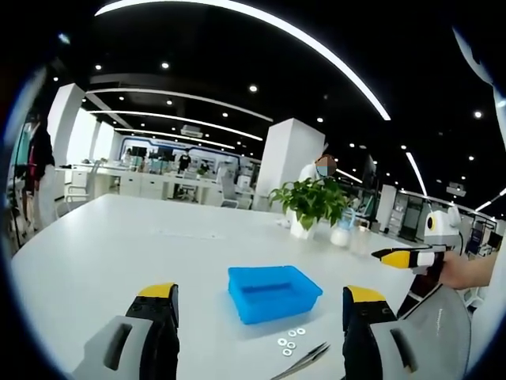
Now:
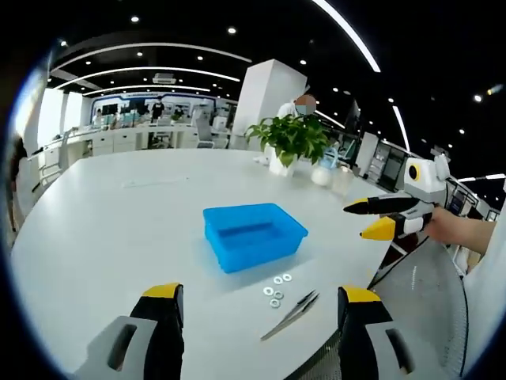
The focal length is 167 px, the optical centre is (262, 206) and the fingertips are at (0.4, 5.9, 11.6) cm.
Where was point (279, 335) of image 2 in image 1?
[288, 378]
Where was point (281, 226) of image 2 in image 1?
[298, 287]
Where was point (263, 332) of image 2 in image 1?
[274, 375]
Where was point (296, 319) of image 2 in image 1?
[306, 366]
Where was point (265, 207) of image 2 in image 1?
[284, 269]
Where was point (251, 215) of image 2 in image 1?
[272, 276]
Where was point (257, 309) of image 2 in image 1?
[270, 357]
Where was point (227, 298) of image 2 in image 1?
[244, 345]
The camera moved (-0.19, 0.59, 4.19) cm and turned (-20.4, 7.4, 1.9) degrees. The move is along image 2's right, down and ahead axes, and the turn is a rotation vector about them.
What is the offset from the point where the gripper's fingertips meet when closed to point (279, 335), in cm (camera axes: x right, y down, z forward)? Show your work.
Same point in image 1: (288, 378)
Lens distortion: too large to triangulate
Depth ≈ 16.7 cm
Right of the camera ≈ 2.2 cm
Down from the camera ≈ 16.7 cm
Offset = (right, down, depth) − fingertips = (2.2, 16.7, 16.7) − (0.4, 5.9, 11.6) = (1.8, 10.8, 5.1) cm
Between the fingers? no
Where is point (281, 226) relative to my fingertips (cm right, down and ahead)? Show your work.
Same point in image 1: (298, 287)
Lens distortion: small
Corrected for the turn = (298, 287) rotated by (20.4, -7.4, -1.9) degrees = (275, 220)
Parallax in x = 275 − 281 = -6 px, too small to triangulate
Depth ≈ 36.8 cm
Right of the camera ≈ 4.1 cm
Down from the camera ≈ 4.6 cm
Offset = (right, down, depth) − fingertips = (4.1, 4.6, 36.8) − (0.4, 5.9, 11.6) = (3.7, -1.3, 25.2) cm
Between the fingers? no
